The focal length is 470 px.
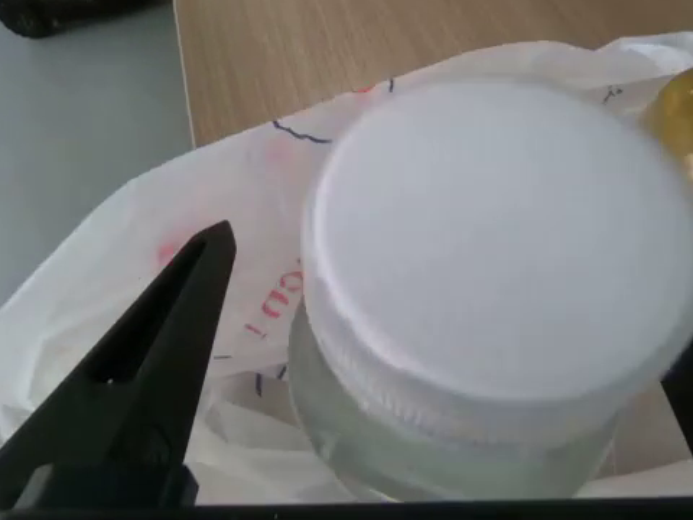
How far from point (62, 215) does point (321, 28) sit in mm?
907

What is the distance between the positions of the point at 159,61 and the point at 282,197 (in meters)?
1.239

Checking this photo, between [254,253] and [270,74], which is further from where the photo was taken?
[270,74]

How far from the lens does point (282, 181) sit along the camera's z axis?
0.189m

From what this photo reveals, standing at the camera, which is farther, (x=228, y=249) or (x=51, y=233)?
(x=51, y=233)

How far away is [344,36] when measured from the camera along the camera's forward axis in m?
0.326

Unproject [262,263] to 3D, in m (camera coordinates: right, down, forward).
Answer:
(-0.034, 0.001, 0.193)

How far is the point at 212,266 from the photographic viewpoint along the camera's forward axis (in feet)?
0.366

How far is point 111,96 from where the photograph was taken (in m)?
1.190

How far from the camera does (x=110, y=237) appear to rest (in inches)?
7.05

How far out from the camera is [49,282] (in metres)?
0.179

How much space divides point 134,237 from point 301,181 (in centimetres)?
6.5

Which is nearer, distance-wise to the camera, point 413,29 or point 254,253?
point 254,253

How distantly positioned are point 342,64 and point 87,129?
1045 mm

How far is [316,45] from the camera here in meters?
0.324

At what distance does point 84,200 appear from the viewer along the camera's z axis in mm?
1045

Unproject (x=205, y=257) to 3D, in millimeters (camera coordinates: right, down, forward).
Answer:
(-32, -1, 110)
